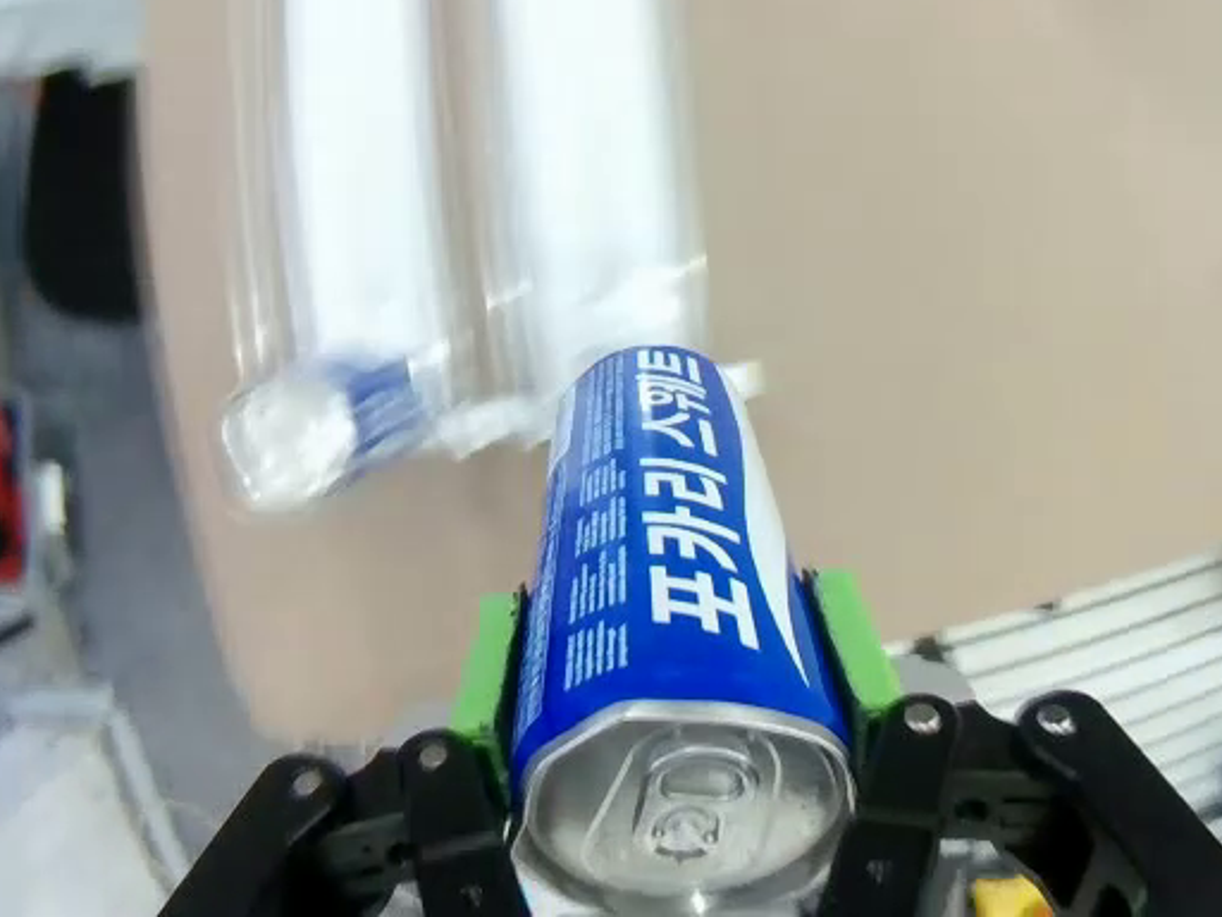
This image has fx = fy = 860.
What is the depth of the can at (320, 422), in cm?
30.5
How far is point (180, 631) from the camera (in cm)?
134.9
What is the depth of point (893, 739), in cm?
9.8
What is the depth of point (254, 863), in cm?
8.3
